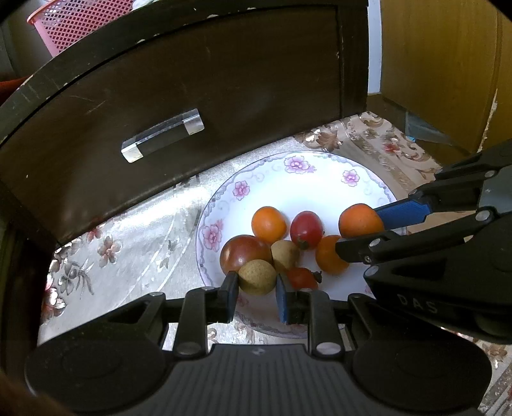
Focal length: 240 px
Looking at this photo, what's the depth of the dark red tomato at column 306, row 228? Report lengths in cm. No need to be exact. Estimated at 19 cm.
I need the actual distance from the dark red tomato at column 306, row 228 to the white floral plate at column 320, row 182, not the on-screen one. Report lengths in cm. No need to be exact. Looks like 7 cm.
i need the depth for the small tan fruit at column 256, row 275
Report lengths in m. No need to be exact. Roughly 0.15 m.
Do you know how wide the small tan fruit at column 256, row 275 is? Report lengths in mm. I'd put it at 23 mm.
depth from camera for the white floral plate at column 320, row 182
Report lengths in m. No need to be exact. Estimated at 0.24 m.
